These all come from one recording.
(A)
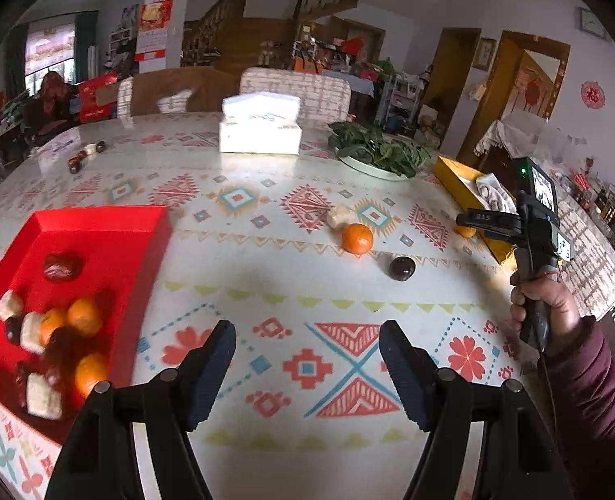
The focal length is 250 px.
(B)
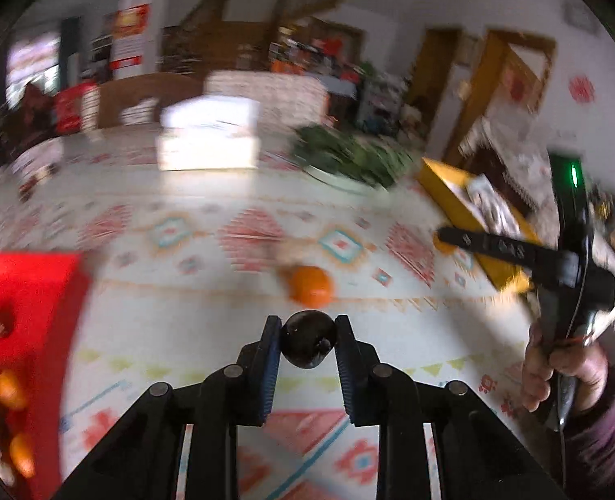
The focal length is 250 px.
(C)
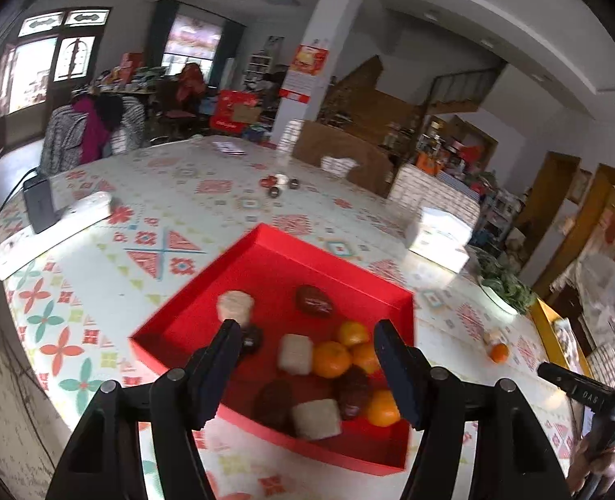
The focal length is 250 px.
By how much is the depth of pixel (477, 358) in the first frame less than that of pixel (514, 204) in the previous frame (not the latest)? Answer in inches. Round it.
35 inches.
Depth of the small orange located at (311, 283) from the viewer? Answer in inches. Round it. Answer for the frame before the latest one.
~7 inches.
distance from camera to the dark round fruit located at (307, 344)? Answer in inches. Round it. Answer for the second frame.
~4 inches.
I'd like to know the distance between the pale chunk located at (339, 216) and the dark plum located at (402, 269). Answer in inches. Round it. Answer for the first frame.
~4 inches.
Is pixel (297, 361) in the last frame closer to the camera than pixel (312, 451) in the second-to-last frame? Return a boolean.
False
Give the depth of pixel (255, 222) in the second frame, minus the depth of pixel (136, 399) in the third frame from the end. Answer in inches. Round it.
8 inches.
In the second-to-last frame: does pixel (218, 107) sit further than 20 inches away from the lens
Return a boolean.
False
